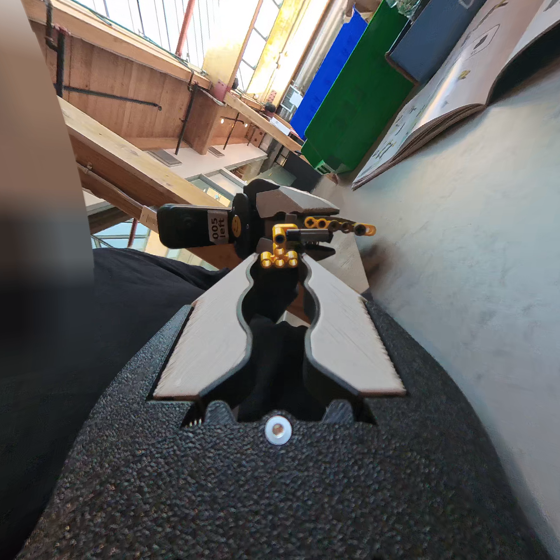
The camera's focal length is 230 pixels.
point [556, 50] depth estimate: 4.6 inches
measured depth of point [417, 217]: 5.8 inches
distance between point [270, 345] and point [168, 97]: 202.8 inches
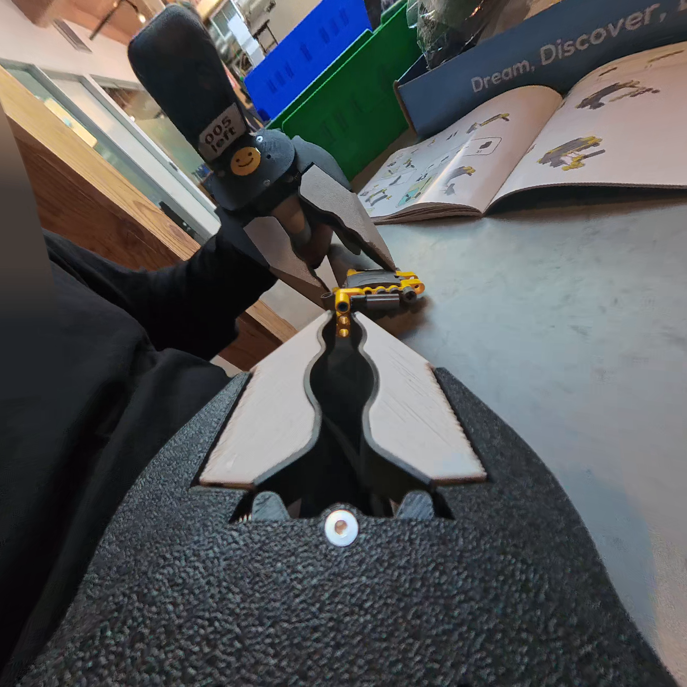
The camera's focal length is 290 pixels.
point [596, 217] depth estimate: 5.9 inches
measured depth of point [43, 94]: 115.5 inches
distance between point [214, 392] and point [93, 110]: 196.6 inches
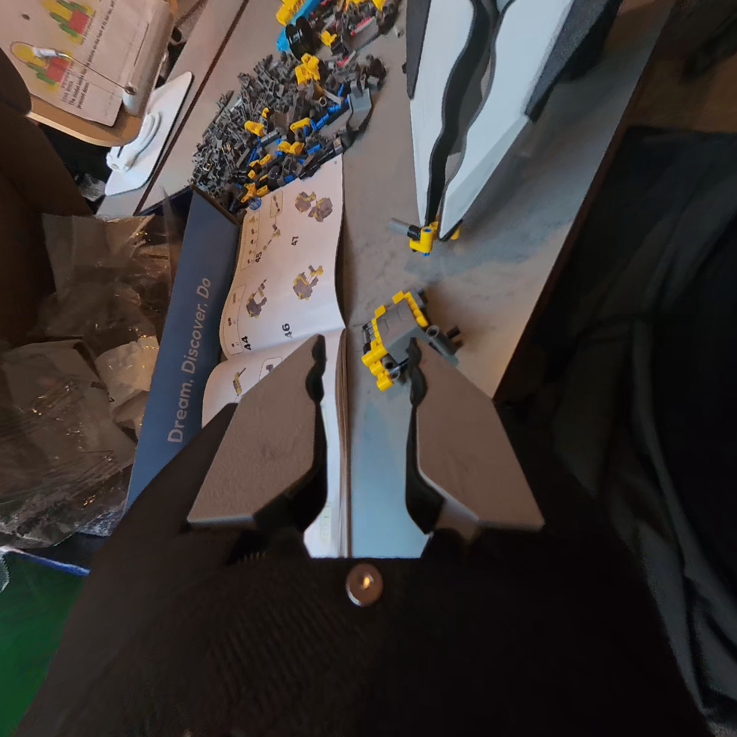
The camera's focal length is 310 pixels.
point [179, 572] depth estimate: 2.1 inches
measured depth of point [534, 301]: 7.0 inches
distance between point [534, 301] and point [180, 121]: 24.4 inches
